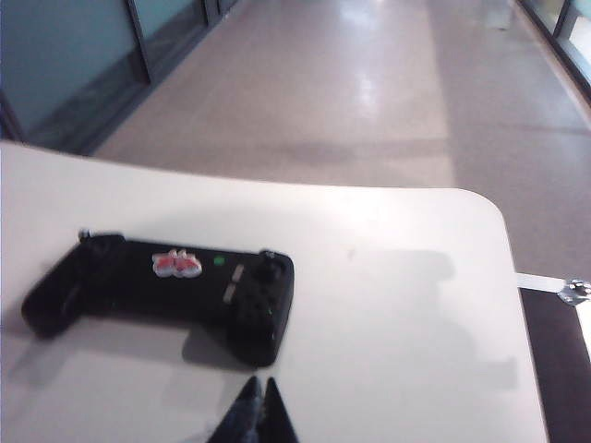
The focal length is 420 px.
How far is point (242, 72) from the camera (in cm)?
247.3
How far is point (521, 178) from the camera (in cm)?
165.1
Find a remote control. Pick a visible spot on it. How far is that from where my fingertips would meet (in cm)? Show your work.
Where the fingertips would meet: pixel (261, 383), depth ≈ 9.6 cm
Remote control: pixel (241, 291), depth ≈ 35.0 cm
Forward = object depth − fingertip depth = 35.0 − 9.6 = 25.4 cm
Right of the fingertips ≈ -4.1 cm
Down from the fingertips ≈ 2.2 cm
Total distance = √(forward² + right² + down²) = √(25.4² + (-4.1)² + 2.2²) = 25.8 cm
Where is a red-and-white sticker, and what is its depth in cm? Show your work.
Position in the image: (175, 263)
Edges: (153, 263), (200, 263)
Apparent size = 200 − 153 = 47 px
Real size ≈ 4.3 cm
Distance = focal length × real size ÷ apparent size = 420 × 4.3 ÷ 47 = 38.4 cm
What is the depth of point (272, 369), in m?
0.344
